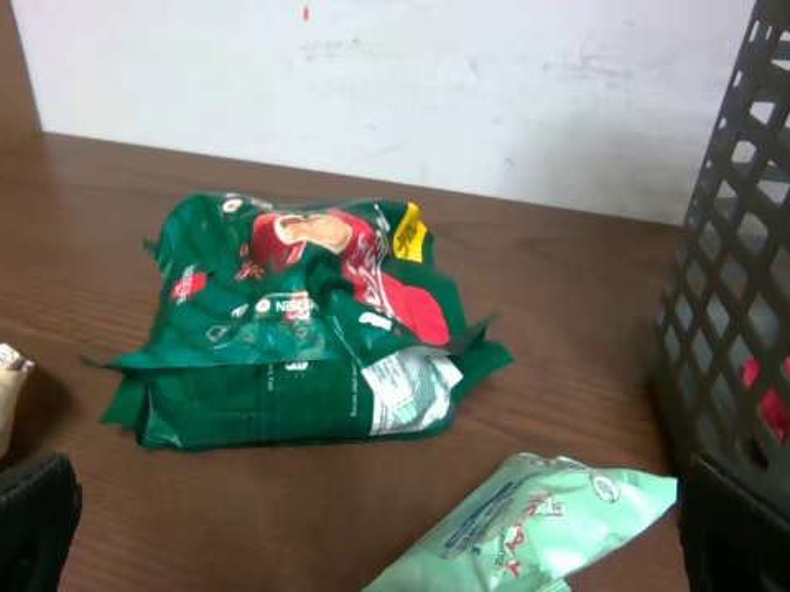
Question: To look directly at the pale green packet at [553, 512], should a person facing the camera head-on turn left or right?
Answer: Left.

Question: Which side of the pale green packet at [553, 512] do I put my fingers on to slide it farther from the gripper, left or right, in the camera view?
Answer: Left.

